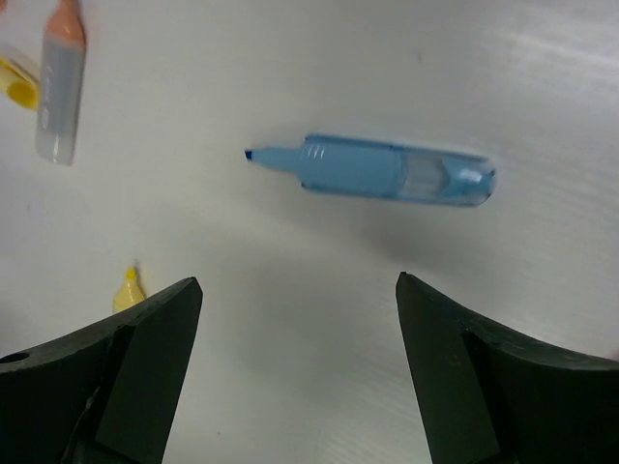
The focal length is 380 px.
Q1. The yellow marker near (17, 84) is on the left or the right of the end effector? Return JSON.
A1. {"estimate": "left"}

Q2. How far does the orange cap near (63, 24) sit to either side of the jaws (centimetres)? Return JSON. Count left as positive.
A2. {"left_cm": 13.7}

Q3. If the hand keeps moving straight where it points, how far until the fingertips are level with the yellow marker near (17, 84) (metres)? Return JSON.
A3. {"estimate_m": 0.147}

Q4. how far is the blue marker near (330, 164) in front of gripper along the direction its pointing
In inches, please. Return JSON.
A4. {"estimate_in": 2.2}

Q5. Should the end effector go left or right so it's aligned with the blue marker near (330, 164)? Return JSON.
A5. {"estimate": "right"}

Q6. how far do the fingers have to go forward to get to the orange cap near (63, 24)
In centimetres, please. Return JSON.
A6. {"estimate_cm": 15.2}

